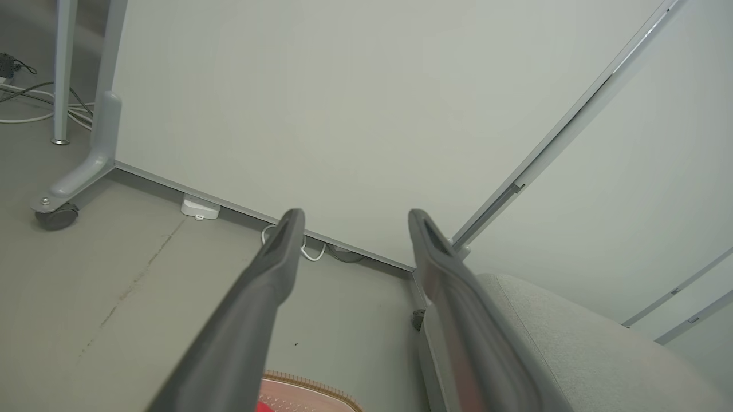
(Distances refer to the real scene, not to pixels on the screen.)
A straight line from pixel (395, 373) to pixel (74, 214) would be 0.797 m long.
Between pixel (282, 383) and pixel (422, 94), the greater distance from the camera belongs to pixel (422, 94).
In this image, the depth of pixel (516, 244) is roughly 0.933 m.
